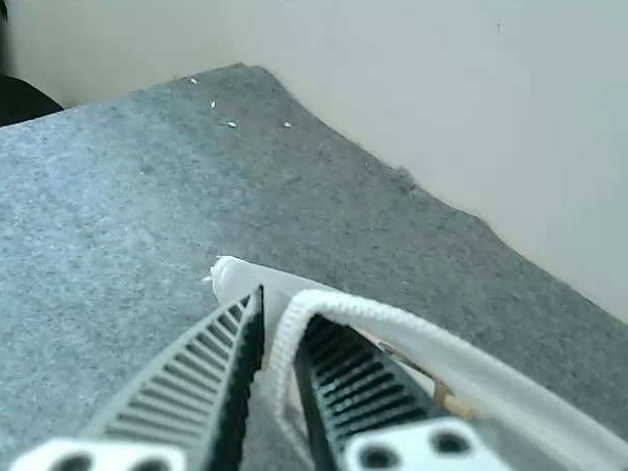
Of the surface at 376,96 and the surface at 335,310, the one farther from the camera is the surface at 376,96.
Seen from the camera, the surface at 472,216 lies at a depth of 46.1 cm.
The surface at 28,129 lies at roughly 40.8 cm from the camera.
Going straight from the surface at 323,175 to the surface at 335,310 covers 34.9 cm.
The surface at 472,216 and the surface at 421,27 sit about 19.1 cm from each other.
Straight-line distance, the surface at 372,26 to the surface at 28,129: 34.0 cm.
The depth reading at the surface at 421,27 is 44.8 cm.
